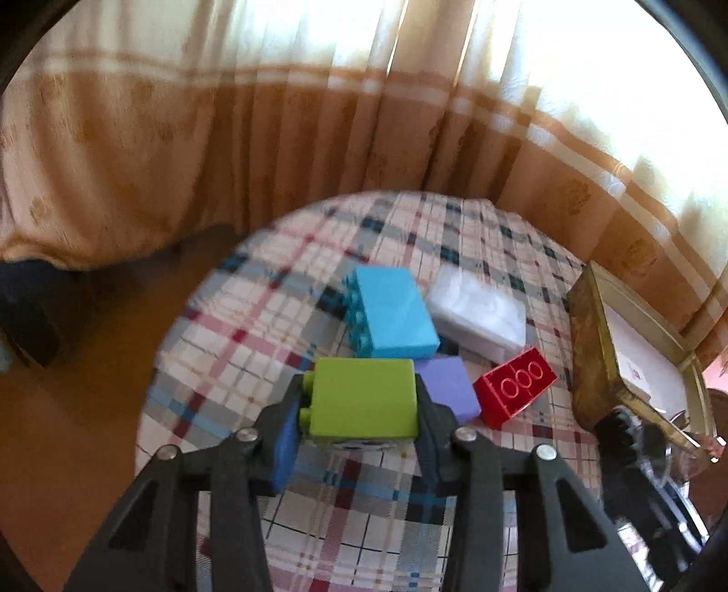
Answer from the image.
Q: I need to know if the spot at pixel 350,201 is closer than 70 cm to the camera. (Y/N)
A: Y.
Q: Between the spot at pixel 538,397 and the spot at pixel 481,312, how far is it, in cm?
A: 7.9
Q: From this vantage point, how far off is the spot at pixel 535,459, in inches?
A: 2.4
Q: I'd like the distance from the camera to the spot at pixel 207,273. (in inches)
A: 39.0
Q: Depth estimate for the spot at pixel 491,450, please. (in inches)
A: 2.6
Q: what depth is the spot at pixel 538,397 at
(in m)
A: 0.164
